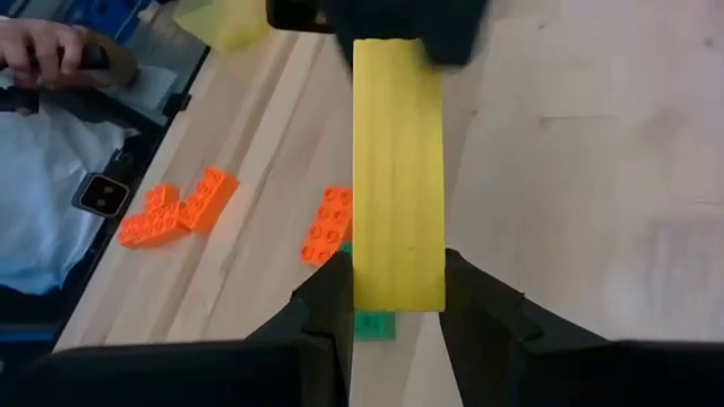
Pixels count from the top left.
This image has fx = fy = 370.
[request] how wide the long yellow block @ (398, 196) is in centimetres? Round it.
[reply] 2 cm
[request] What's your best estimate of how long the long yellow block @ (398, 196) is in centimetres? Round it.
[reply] 7 cm
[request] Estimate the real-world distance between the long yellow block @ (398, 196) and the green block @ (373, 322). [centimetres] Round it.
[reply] 15 cm
